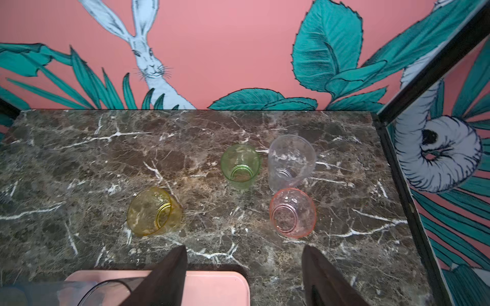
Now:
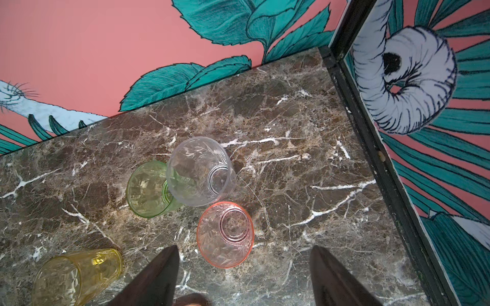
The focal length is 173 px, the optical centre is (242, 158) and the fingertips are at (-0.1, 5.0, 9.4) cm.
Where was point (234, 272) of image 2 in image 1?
[276, 258]
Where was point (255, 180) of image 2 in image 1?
[306, 190]
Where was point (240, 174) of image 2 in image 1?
[294, 181]
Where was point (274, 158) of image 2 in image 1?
[325, 178]
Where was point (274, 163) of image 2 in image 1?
[324, 182]
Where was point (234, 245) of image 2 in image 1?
[281, 235]
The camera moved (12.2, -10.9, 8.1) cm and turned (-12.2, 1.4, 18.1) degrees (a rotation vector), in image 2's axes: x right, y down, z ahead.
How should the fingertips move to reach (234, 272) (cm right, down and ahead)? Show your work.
In image 1: (276, 258)
Lens distortion: small
Corrected for the turn = (276, 258) rotated by (12.2, -1.4, -18.1) degrees = (290, 201)
Parallax in y = 201 - 272 = -71 px
Pixels from centre = 201 - 158 = 43 px
Depth = (focal length * move down - pixels from centre * move ahead) / parallax = (173 * (-10.9) - 43 * 8.1) / (-71) = (-1885.7 - 348.3) / (-71) = -2234 / (-71) = 31.5 cm
Right of the camera: about -1.5 cm
Down from the camera: about 19.5 cm
From the fingertips = (right, down, depth) - fingertips = (-1.5, 19.5, 31.5) - (-0.1, 5.0, 9.4) = (-1.4, 14.5, 22.1) cm
Is that point where the fingertips would close? no
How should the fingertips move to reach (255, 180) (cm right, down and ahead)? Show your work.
In image 1: (306, 190)
Lens distortion: small
Corrected for the turn = (306, 190) rotated by (12.2, -1.4, -18.1) degrees = (302, 133)
Parallax in x = 302 - 255 = 47 px
Pixels from centre = 302 - 242 = 60 px
Depth = (focal length * move right - pixels from centre * move ahead) / parallax = (173 * 12.2 - 60 * 8.1) / 47 = (2110.6 - 486) / 47 = 1624.6 / 47 = 34.6 cm
Right of the camera: about 2.5 cm
Down from the camera: about 4.2 cm
From the fingertips = (right, down, depth) - fingertips = (2.5, 4.2, 34.6) - (-0.1, 5.0, 9.4) = (2.6, -0.8, 25.2) cm
Is that point where the fingertips would close? no
